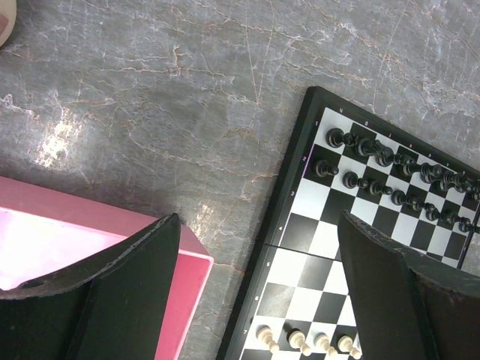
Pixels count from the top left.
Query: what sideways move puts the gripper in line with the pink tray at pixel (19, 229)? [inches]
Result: 6.2 inches to the left to line up with the pink tray at pixel (19, 229).
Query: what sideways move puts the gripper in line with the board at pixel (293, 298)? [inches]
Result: 1.2 inches to the right to line up with the board at pixel (293, 298).
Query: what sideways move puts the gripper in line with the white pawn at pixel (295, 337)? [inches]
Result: 1.3 inches to the right to line up with the white pawn at pixel (295, 337).
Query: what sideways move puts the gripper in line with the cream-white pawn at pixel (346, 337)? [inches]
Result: 3.5 inches to the right to line up with the cream-white pawn at pixel (346, 337).
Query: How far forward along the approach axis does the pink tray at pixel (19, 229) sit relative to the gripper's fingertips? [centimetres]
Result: Estimated 3.0 centimetres.
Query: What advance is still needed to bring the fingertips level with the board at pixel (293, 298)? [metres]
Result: 0.025 metres in the pointing direction.
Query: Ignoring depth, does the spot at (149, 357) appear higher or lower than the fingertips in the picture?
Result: In the picture, the spot at (149, 357) appears lower than the fingertips.
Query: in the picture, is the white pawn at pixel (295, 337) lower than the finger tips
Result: Yes.
